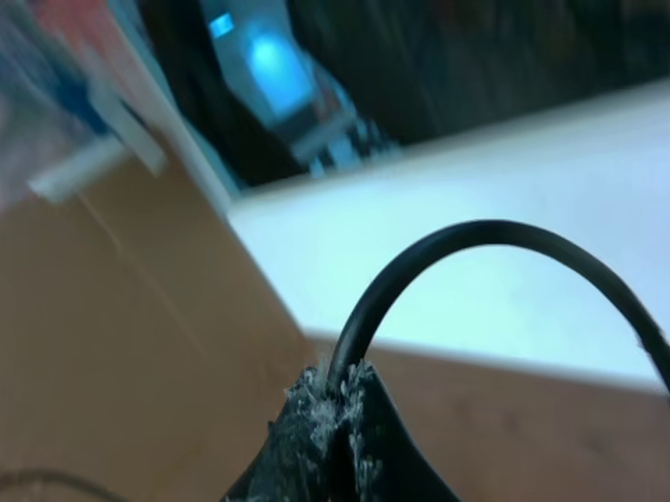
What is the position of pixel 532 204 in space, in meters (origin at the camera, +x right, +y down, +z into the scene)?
(0.242, -0.057, 0.558)

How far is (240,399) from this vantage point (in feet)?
3.422

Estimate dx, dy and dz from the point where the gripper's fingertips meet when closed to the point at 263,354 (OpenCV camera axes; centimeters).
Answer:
(-17.5, 22.1, 101.7)

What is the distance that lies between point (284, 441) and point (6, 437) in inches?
38.25

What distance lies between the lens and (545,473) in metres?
0.577

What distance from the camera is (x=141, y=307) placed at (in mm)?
934

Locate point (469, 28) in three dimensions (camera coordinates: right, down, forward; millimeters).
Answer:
(156, -258, 525)

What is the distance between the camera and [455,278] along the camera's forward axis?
2.339 feet

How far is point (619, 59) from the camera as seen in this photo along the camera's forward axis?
45.2 cm

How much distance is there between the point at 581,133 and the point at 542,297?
0.240 m

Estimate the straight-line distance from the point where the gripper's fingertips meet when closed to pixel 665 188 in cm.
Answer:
50.1

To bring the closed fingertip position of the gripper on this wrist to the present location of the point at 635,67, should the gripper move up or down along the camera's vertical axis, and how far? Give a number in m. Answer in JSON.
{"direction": "up", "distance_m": 0.216}

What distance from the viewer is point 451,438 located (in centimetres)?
68.5

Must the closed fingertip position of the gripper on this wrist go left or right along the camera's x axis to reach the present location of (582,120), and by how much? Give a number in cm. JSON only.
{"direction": "right", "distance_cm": 26.6}

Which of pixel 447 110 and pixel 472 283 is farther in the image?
pixel 472 283

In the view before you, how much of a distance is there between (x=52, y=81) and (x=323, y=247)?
23.64 inches

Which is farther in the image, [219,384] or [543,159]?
[219,384]

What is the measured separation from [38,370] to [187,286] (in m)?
0.317

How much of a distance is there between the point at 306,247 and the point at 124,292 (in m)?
0.382

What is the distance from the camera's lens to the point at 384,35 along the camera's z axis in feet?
1.953

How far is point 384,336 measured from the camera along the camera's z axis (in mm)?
948

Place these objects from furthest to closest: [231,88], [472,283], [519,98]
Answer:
[231,88]
[472,283]
[519,98]

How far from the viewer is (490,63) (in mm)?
531

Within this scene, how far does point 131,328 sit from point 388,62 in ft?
2.337

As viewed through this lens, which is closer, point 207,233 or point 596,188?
point 596,188

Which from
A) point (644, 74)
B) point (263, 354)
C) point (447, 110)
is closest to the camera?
point (644, 74)

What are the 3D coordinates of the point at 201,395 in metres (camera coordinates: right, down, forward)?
(-0.299, 0.323, 1.008)
